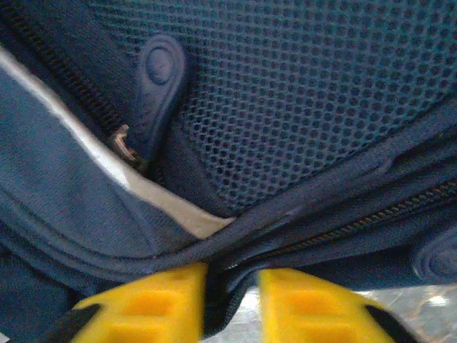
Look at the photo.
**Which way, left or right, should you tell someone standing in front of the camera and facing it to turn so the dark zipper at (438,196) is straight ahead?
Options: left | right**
left

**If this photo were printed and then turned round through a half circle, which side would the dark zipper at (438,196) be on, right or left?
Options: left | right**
left

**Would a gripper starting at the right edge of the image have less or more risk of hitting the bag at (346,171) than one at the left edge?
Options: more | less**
more

